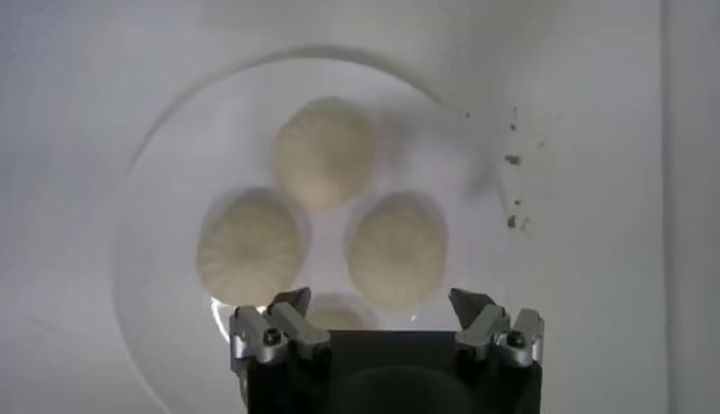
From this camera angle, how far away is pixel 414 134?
29.2 cm

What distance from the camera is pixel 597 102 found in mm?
324

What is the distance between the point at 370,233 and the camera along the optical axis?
0.997 ft

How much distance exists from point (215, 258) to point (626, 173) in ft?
1.187

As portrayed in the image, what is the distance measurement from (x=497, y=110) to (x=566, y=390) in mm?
253

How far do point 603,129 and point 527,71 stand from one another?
0.285ft

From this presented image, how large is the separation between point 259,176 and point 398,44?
6.25 inches

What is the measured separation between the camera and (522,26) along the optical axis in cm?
31.7

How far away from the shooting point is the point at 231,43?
0.295 m

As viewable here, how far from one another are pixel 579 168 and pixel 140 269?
0.376 metres

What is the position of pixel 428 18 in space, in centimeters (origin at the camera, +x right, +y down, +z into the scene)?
(5.4, -16.0, 30.9)

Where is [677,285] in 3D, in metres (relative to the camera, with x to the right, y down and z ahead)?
(0.286, 0.070, 0.333)

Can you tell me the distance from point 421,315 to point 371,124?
0.531 ft

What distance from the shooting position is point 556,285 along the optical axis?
321 millimetres

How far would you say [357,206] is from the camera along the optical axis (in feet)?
0.992

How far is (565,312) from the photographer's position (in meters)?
0.322

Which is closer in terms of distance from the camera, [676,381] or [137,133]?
[137,133]

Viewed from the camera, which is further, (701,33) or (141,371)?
(701,33)

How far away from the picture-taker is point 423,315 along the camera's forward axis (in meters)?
0.307

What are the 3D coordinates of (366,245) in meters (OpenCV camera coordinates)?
(0.002, 0.031, 0.304)
